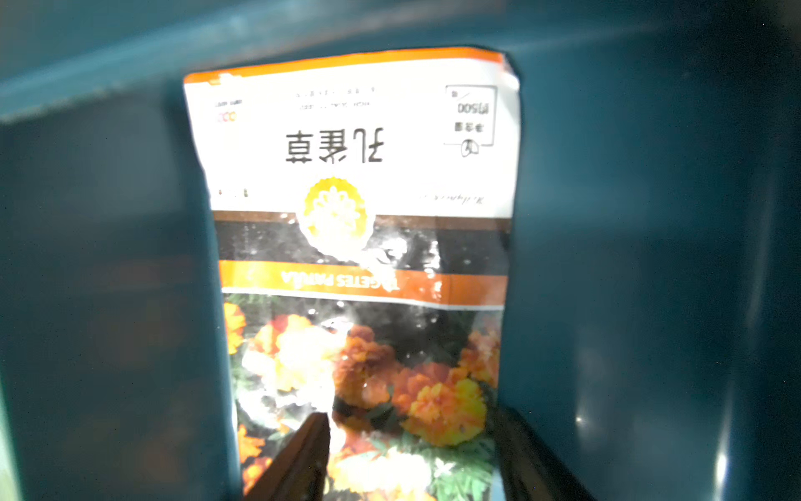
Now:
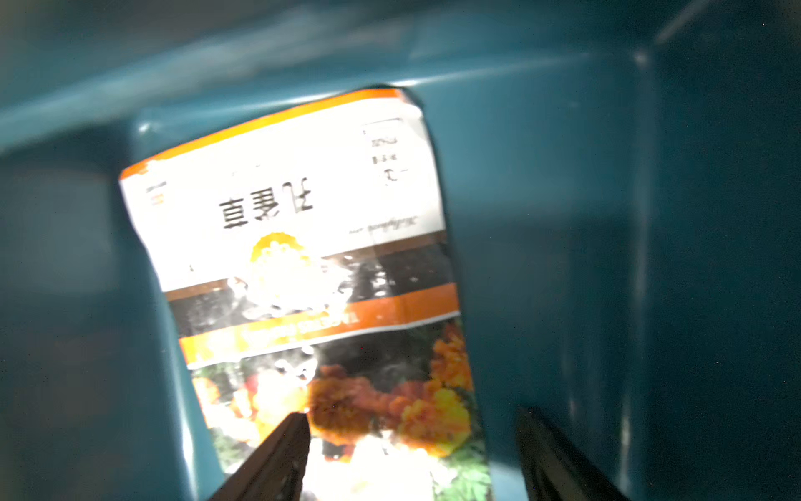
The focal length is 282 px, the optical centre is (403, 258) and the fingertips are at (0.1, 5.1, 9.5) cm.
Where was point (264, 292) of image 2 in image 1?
[311, 235]
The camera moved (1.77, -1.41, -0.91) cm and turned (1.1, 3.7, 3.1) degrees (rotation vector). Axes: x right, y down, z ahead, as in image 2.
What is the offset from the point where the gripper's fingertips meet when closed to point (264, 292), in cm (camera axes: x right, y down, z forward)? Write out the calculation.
In image 1: (311, 235)
Lens distortion: small
Corrected for the turn = (311, 235) rotated by (-1.1, -3.7, -3.1) degrees = (290, 246)
Shift in y = 246 - 292 = -46 px
Pixels from centre = 246 - 258 = -12 px
Depth = (focal length × move down - pixels from centre × move ahead) / shift = (282 × (-1.41) - (-12) × (-0.91)) / (-46) = (-397.62 - 10.92) / (-46) = -408.54 / (-46) = 8.9 cm
Right of the camera = (x - centre x) × depth / focal length = (264 - 403) × 8.9 / 282 = -4.4 cm
Down from the camera = (y - centre y) × depth / focal length = (292 - 258) × 8.9 / 282 = 1.1 cm
From the fingertips = (right, down, depth) - fingertips = (-4.4, 1.1, 8.9) - (0.1, 5.1, 9.5) = (-4.5, -4.0, -0.6) cm
Would closing now pinch that exact spot? no
